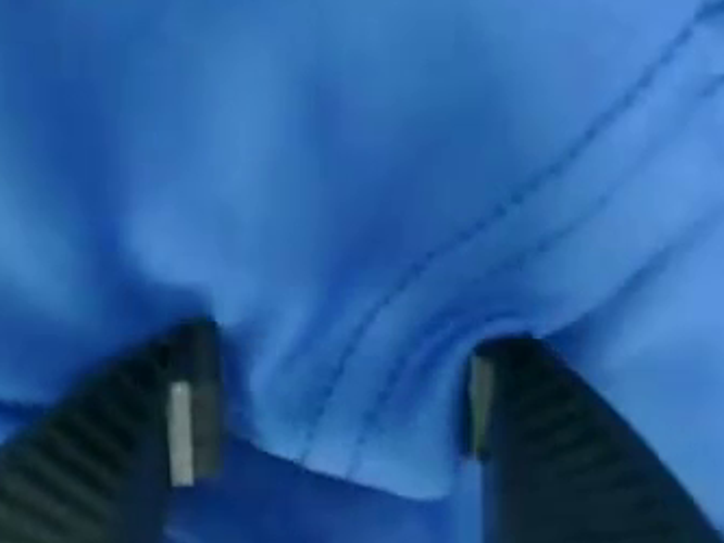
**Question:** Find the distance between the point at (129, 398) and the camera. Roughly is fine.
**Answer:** About 4 inches.

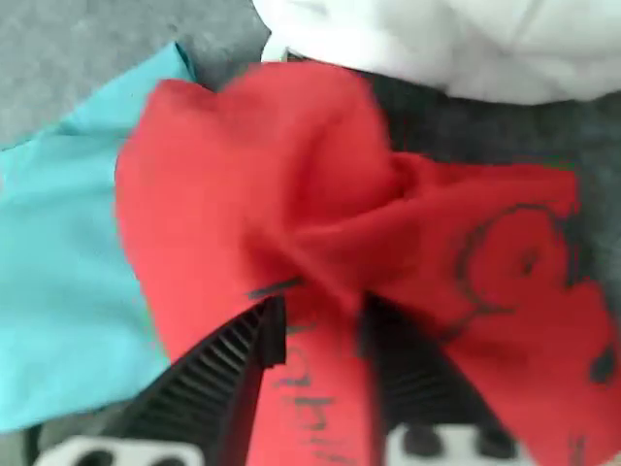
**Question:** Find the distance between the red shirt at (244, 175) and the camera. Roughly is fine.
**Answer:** About 5 inches.

